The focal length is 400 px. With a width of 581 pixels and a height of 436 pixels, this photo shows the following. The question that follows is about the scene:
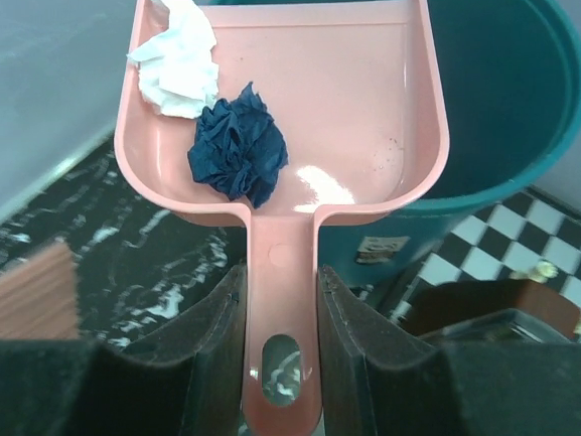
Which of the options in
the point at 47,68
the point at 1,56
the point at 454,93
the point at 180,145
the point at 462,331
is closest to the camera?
the point at 180,145

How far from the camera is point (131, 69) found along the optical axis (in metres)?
0.18

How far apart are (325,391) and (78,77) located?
55.2 centimetres

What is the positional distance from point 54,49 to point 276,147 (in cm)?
43.1

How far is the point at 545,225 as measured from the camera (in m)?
0.48

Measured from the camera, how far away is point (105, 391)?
0.118 feet

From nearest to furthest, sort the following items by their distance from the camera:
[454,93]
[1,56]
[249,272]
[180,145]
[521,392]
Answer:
[521,392] < [249,272] < [180,145] < [454,93] < [1,56]

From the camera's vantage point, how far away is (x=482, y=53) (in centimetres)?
31.2

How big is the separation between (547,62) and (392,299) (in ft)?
0.88

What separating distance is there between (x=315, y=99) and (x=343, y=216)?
0.245 feet

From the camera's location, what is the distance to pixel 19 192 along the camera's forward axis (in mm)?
509

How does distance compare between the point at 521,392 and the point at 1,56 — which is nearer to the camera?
the point at 521,392

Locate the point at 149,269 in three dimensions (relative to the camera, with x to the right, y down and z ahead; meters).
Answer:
(-0.168, 0.061, 0.468)

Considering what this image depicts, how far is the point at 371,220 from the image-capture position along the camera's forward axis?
0.514 feet

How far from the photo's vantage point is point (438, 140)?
16.0 cm

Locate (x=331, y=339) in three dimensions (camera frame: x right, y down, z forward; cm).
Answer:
(0.9, 2.8, 8.9)

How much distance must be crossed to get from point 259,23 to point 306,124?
0.06 meters

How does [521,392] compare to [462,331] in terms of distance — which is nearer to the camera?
[521,392]

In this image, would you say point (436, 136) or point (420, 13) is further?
point (420, 13)

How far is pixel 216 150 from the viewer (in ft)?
0.59

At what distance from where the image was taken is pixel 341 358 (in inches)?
2.87

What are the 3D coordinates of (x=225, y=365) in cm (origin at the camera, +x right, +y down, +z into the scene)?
(-1.3, 3.0, 8.0)

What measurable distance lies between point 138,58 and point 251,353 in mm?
138
